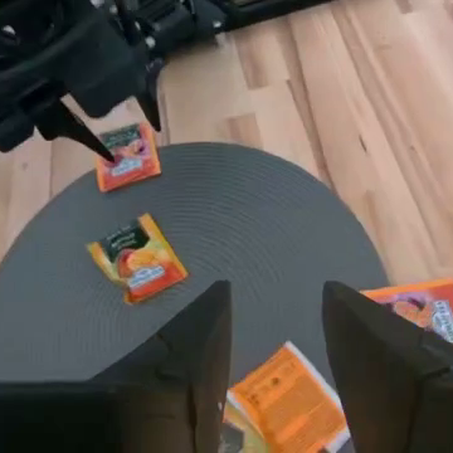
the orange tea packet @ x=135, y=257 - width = 6 centimeters.
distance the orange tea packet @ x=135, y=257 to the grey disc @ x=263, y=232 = 12 centimeters.
